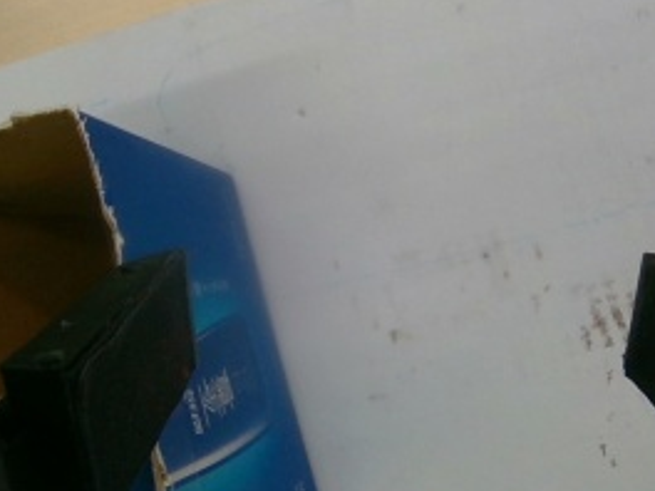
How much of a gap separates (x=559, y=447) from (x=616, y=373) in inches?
2.26

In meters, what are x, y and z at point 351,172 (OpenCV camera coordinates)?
(0.016, -0.047, 0.347)

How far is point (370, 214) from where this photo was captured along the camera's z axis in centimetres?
34.5

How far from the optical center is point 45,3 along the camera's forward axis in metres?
0.402

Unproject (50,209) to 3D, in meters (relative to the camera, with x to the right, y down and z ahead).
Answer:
(-0.158, -0.021, 0.313)

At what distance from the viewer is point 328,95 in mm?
350

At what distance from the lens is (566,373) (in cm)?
32.3

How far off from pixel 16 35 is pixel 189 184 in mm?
235

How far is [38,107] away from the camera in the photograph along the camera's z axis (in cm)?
39.1

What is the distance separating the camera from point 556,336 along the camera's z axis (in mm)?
324

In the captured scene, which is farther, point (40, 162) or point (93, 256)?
point (93, 256)

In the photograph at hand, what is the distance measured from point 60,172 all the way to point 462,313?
9.39 inches

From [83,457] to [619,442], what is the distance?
338 millimetres

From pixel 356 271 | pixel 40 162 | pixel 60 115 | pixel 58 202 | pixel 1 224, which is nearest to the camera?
pixel 60 115

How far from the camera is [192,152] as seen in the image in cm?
36.8

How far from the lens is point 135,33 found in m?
0.375

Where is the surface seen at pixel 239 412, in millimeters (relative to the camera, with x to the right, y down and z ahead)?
(-43, 84, 271)

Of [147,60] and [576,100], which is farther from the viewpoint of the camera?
[147,60]

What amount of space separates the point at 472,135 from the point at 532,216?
6.3 centimetres

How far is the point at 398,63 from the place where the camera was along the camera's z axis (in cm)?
34.1

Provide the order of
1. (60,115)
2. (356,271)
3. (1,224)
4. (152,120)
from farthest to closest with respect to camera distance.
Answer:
(152,120)
(356,271)
(1,224)
(60,115)

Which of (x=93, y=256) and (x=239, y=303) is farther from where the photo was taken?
(x=93, y=256)

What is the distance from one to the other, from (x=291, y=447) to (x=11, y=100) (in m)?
0.314
